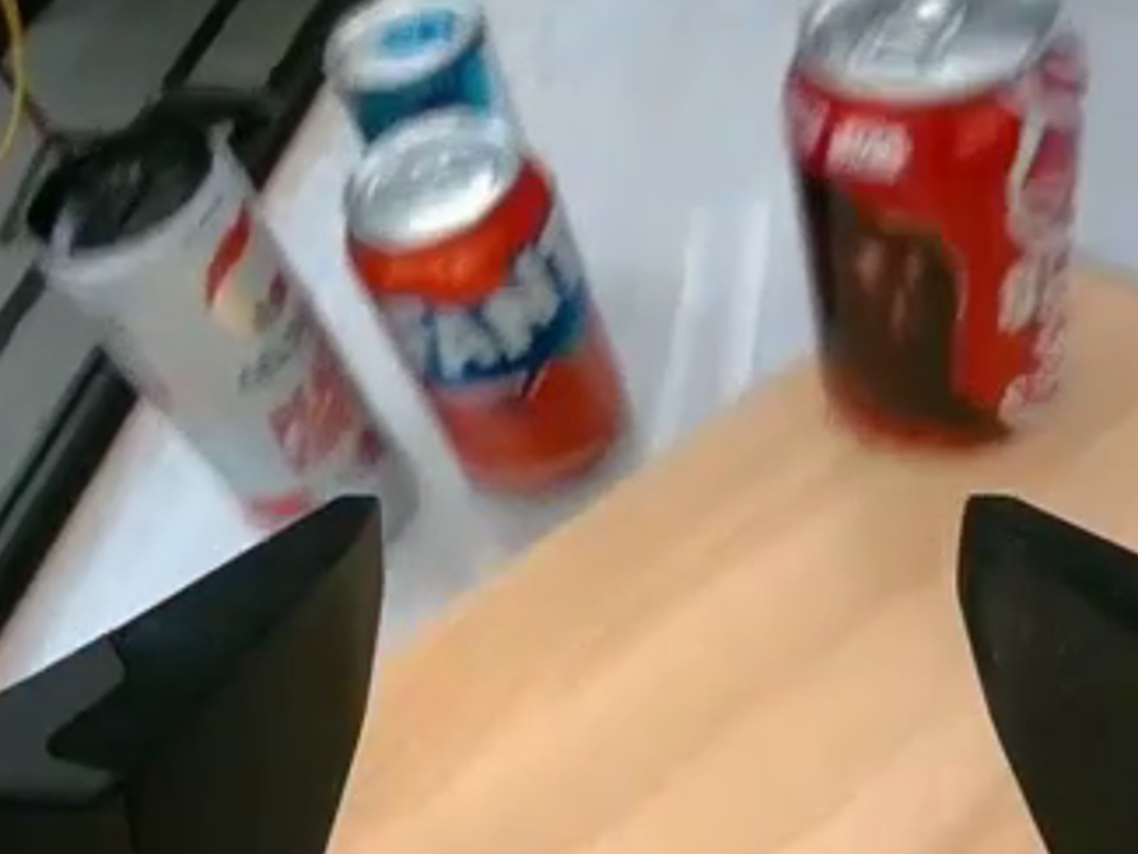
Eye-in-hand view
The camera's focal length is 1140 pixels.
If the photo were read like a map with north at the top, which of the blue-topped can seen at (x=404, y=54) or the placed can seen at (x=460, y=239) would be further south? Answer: the placed can
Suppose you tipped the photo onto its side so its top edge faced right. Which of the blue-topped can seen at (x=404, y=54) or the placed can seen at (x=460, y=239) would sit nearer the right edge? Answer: the blue-topped can
